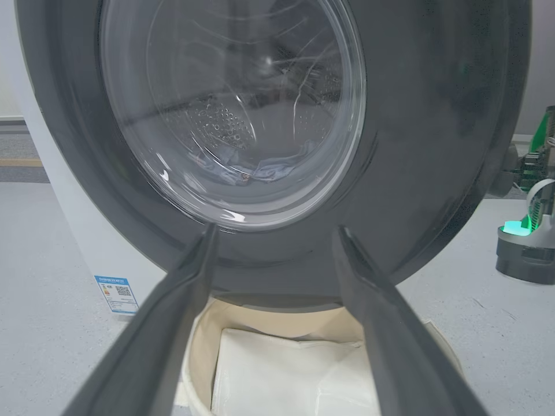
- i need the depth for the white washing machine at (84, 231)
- 47.8 centimeters
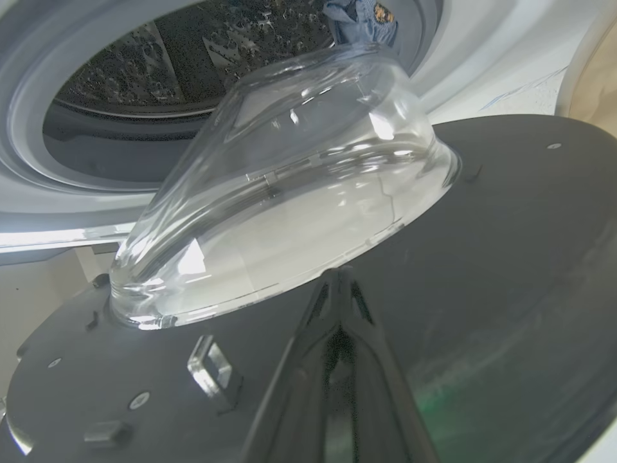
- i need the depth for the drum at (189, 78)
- 42.5 centimeters
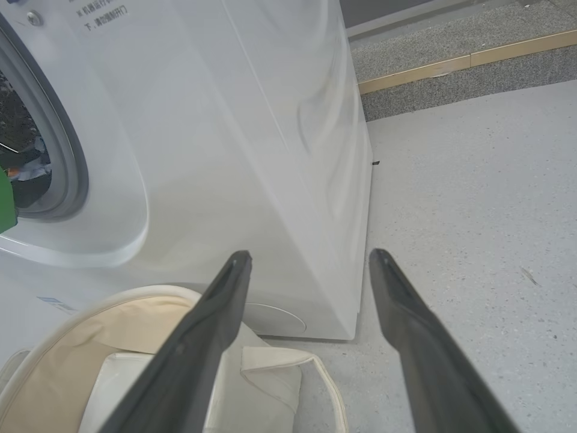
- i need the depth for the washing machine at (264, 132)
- 21.1 centimeters
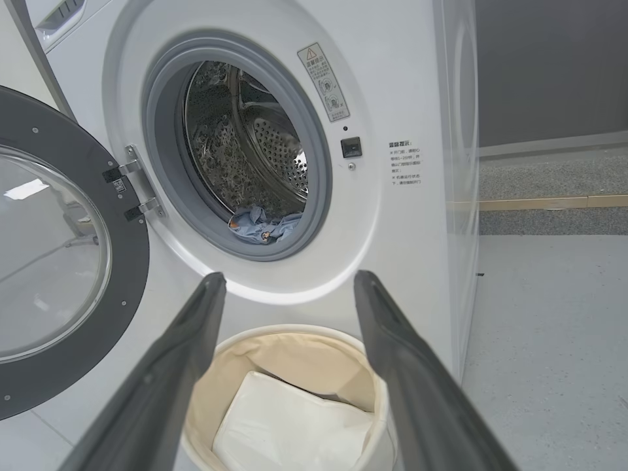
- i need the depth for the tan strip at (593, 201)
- 84.2 centimeters
